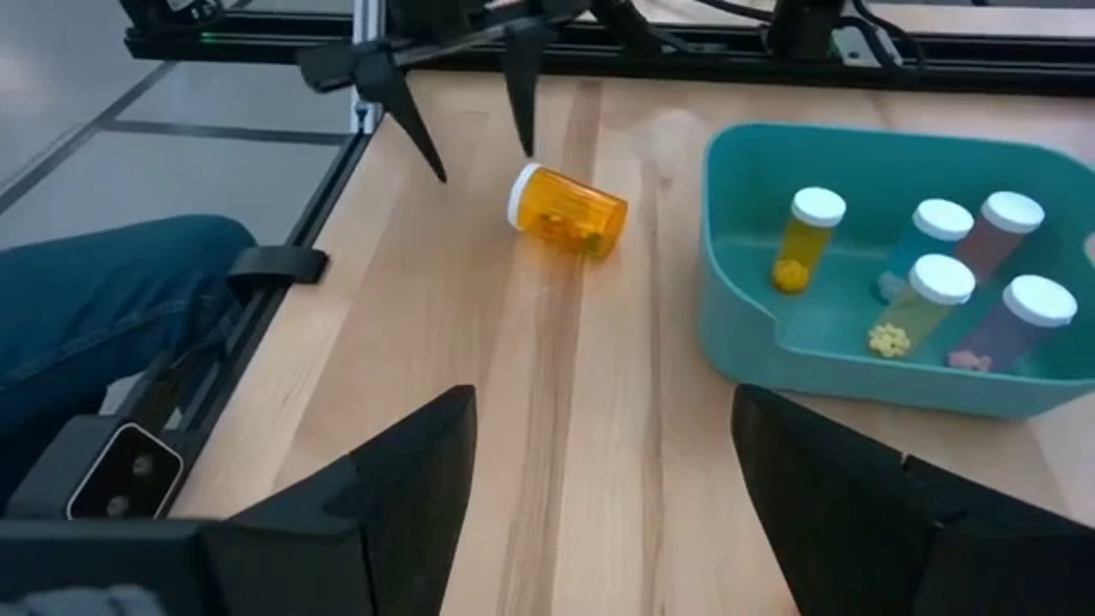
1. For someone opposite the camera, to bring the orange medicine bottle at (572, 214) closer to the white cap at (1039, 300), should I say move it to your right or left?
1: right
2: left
2: left
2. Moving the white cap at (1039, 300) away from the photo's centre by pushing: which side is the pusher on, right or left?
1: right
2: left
2: left
